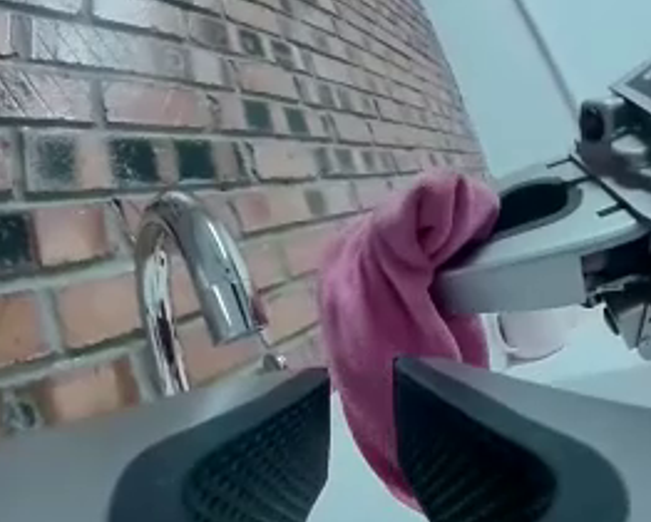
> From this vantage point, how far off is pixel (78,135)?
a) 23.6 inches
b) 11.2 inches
b
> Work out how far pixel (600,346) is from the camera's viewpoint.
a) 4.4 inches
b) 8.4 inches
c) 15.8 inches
c
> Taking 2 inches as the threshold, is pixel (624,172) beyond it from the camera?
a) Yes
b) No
a
